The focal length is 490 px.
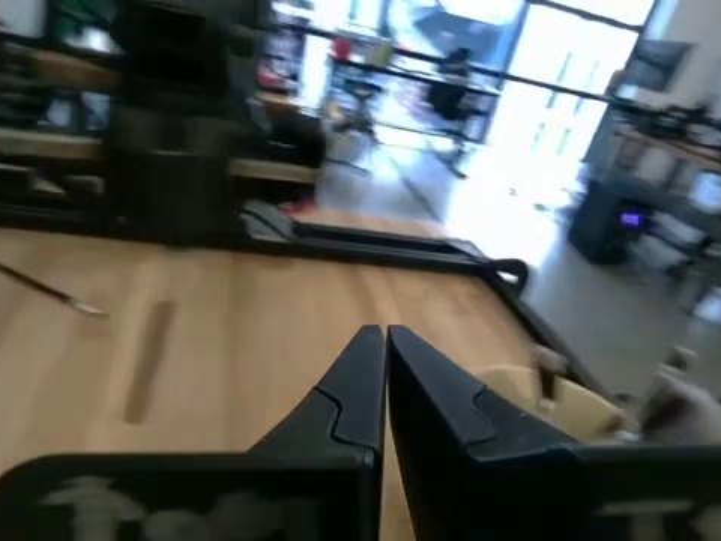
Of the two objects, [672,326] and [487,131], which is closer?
[672,326]

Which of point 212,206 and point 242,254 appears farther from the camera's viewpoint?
point 242,254

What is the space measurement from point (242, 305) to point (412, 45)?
4388mm

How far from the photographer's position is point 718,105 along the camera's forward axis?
3.445 m

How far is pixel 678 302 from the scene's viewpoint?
2.949 m

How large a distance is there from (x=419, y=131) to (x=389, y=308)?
4190 mm

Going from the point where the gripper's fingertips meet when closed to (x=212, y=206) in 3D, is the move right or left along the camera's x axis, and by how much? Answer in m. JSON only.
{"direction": "left", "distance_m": 0.085}

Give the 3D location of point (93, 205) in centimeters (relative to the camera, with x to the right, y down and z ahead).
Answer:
(-30.5, -7.5, 54.5)

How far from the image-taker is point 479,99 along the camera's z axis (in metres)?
4.469

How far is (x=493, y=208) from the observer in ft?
12.045

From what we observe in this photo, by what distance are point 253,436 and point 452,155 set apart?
4.522 meters

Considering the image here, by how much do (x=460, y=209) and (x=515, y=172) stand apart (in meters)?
1.312

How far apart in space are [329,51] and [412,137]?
1.178 m

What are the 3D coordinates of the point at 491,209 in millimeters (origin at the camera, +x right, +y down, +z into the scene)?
(967, -451, 3626)

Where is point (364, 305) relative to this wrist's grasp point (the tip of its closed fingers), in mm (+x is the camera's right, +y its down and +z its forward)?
(-4, 23, 449)

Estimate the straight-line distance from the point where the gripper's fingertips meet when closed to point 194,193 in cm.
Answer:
17.1

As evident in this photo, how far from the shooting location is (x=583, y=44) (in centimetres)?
451.5

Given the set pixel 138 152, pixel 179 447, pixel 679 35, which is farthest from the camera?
pixel 679 35

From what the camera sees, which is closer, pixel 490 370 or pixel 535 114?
pixel 490 370

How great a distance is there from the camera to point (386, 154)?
427.6 cm

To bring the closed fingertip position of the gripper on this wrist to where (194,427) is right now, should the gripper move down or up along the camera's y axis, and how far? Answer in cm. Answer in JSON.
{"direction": "down", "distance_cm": 9.8}

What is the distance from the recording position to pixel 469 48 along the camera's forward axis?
444.4cm

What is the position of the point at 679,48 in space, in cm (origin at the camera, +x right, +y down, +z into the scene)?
(209.5, -145.5, 321.2)

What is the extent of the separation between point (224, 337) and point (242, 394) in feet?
0.245

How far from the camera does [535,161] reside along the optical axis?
4823mm

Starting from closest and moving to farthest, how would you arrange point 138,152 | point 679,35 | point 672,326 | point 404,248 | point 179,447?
point 138,152, point 179,447, point 404,248, point 672,326, point 679,35

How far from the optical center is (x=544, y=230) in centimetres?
350.4
